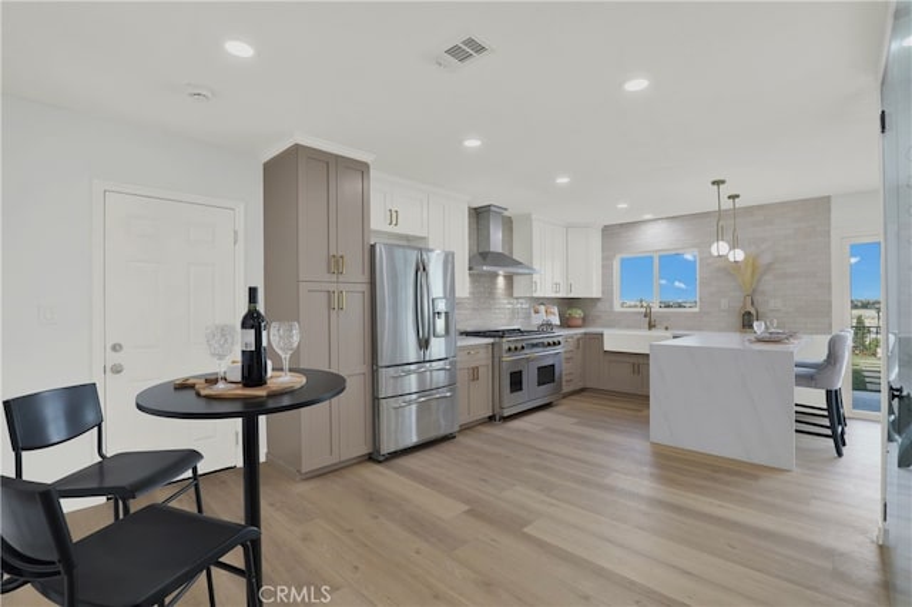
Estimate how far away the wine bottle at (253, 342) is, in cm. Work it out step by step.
Edge pixels: (253, 286), (254, 387)
Actual size ≈ 37.9 cm
Apparent size = √((254 − 253)² + (387 − 286)²) = 101 px
Focal length ≈ 440 px
Depth = focal length × actual size / apparent size = 440 × 37.9 / 101 = 165.1 cm
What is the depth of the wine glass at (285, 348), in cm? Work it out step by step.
Edge pixels: (286, 321), (286, 378)
Actual size ≈ 23.6 cm
Apparent size = 378 − 321 = 57 px
Depth = focal length × actual size / apparent size = 440 × 23.6 / 57 = 182.2 cm
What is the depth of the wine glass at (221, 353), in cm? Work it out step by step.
Edge pixels: (220, 323), (220, 388)
Actual size ≈ 25.9 cm
Apparent size = 388 − 323 = 65 px
Depth = focal length × actual size / apparent size = 440 × 25.9 / 65 = 175.3 cm
